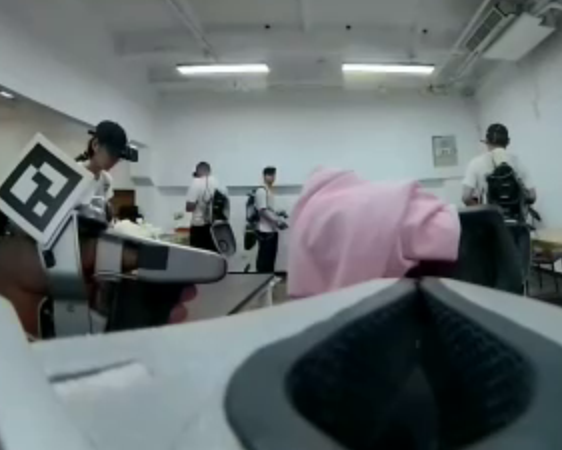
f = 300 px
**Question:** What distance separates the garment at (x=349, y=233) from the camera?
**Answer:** 1.0 feet

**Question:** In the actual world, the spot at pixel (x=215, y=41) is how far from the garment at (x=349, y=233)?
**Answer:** 16.0 feet

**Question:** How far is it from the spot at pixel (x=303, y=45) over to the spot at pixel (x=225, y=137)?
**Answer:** 7.2 feet

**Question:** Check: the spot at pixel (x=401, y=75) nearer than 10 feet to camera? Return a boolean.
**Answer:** false

